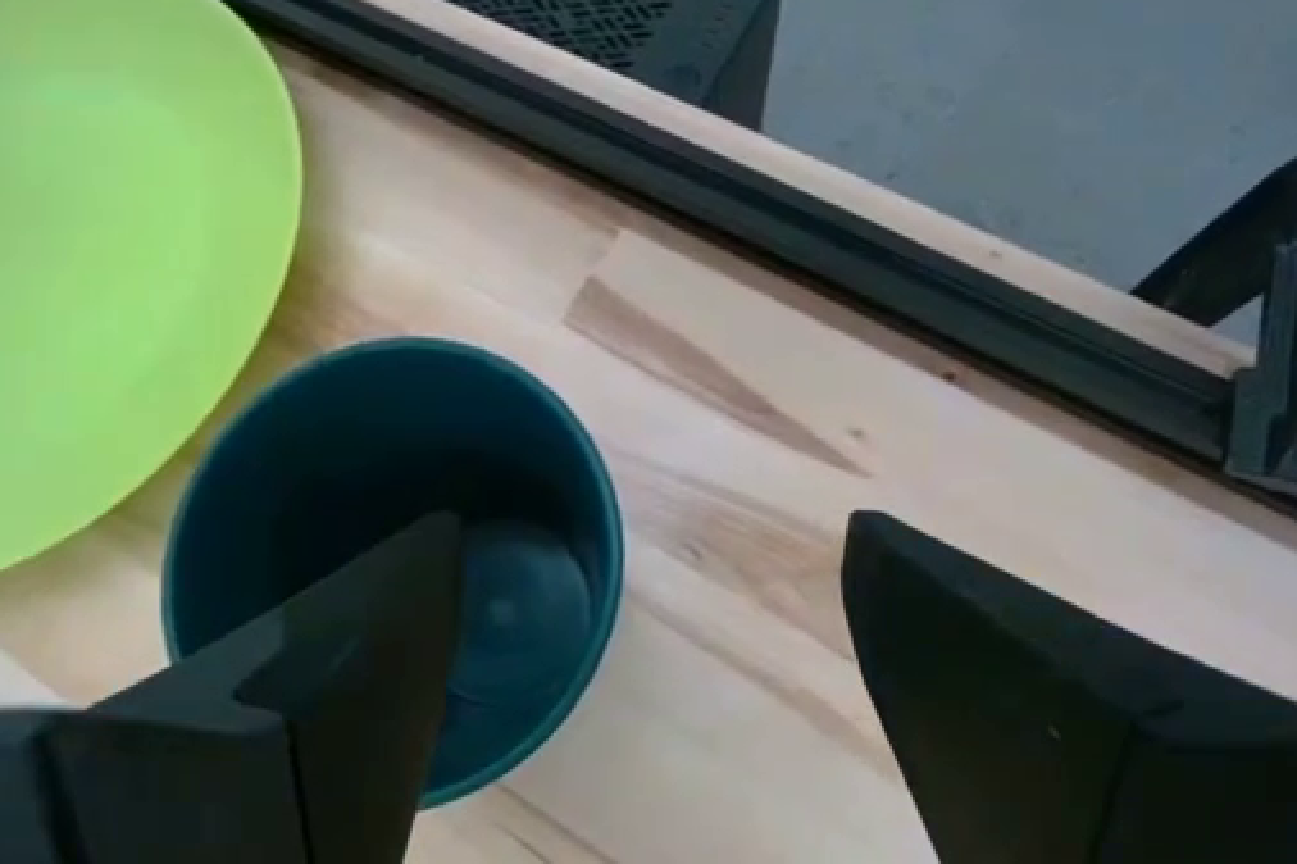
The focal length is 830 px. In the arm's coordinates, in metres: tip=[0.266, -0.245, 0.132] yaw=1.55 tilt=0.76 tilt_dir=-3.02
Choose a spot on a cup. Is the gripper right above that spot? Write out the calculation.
Cup: at (406, 429)
Spot straight below the gripper: (682, 657)
Error right in the picture ≈ -0.059 m
Error up in the picture ≈ 0.045 m
Picture right, in the arm's axes = (cos(yaw), sin(yaw)) = (cos(1.55), sin(1.55)) = (0.021, 1.000)
Picture up, in the arm's axes = (-sin(yaw), cos(yaw)) = (-1.000, 0.021)
Move = error right * picture right + error up * picture up = -0.059 * (0.021, 1.000) + 0.045 * (-1.000, 0.021) = (-0.046, -0.058) m
Goal = tip + move = (0.266, -0.245) + (-0.046, -0.058) = (0.220, -0.303) m
Length of the move = sqrt((-0.046)^2 + (-0.058)^2) = 0.074 m
Lined up (within 0.02 m)? 0.074 >= 0.02, so no
